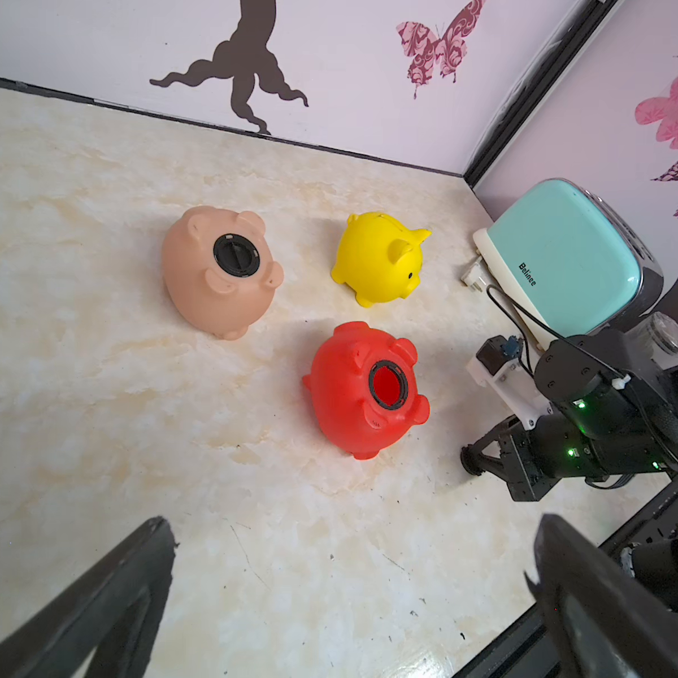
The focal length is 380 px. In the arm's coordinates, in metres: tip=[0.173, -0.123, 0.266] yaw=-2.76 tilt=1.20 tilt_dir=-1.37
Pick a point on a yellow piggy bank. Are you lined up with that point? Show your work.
Yellow piggy bank: at (377, 264)
Spot straight below the gripper: (207, 617)
Gap right in the picture ≈ 0.120 m
Gap up in the picture ≈ 0.332 m
Picture right, in the arm's axes = (cos(yaw), sin(yaw)) = (cos(-2.76), sin(-2.76)) = (-0.928, -0.372)
Picture up, in the arm's axes = (-sin(yaw), cos(yaw)) = (0.372, -0.928)
Move = gap right * picture right + gap up * picture up = 0.120 * (-0.928, -0.372) + 0.332 * (0.372, -0.928) = (0.012, -0.353) m
Goal = tip + move = (0.173, -0.123) + (0.012, -0.353) = (0.185, -0.476) m
Distance to move = sqrt(0.012^2 + (-0.353)^2) = 0.353 m
Lined up (within 0.02 m)? 0.353 >= 0.02, so no
